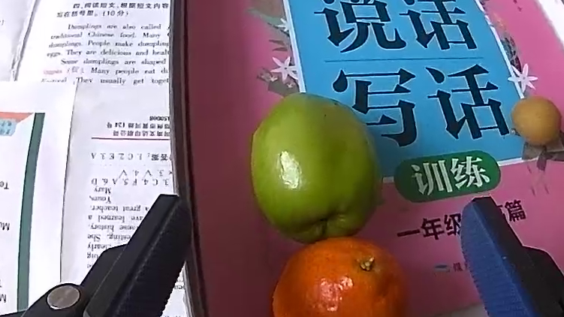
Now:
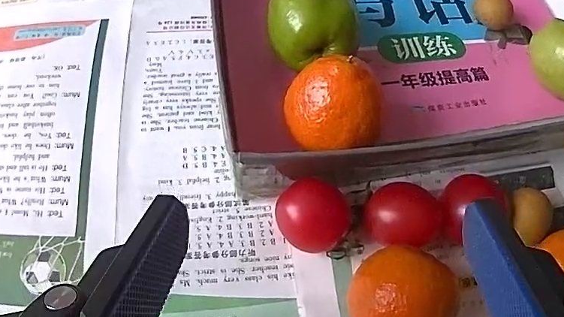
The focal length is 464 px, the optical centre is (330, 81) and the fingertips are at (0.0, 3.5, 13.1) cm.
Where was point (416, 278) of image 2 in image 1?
out of view
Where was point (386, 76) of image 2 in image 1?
[404, 223]
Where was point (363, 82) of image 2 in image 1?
[386, 299]
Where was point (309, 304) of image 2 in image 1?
out of view
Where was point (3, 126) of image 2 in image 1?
out of view
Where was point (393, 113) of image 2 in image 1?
[412, 280]
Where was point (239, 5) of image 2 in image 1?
[213, 109]
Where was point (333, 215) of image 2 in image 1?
out of view
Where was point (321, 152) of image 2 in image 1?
out of view
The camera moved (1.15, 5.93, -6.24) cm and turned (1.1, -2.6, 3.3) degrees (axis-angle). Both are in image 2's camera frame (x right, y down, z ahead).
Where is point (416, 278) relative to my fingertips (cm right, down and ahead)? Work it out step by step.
Same point in image 1: out of view, so can't triangulate
Depth ≈ 14.4 cm
Right of the camera ≈ 2.9 cm
Down from the camera ≈ 6.6 cm
Offset = (right, down, depth) − fingertips = (2.9, 6.6, 14.4) − (0.0, 3.5, 13.1) = (2.9, 3.1, 1.3) cm
Would the fingertips close on that exact spot? no
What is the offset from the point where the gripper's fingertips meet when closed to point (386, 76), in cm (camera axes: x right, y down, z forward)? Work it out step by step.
Same point in image 1: (404, 223)
Lens distortion: small
Corrected for the turn = (404, 223) rotated by (-1.1, 2.6, -3.3) degrees = (435, 229)
Parallax in y = 229 − 76 = 153 px
Pixels from centre = 229 − 81 = 148 px
Depth = (focal length × move down − pixels from centre × move ahead) / parallax = (464 × 5.93 − 148 × (-6.24)) / 153 = (2751.52 − (-923.52)) / 153 = 3675.04 / 153 = 24.0 cm
Right of the camera = (x − centre x) × depth / focal length = (386 − 330) × 24.0 / 464 = 2.9 cm
Down from the camera = (y − centre y) × depth / focal length = (76 − 81) × 24.0 / 464 = -0.3 cm
Offset = (right, down, depth) − fingertips = (2.9, -0.3, 24.0) − (0.0, 3.5, 13.1) = (2.9, -3.8, 10.9) cm
Would the fingertips close on that exact spot? no
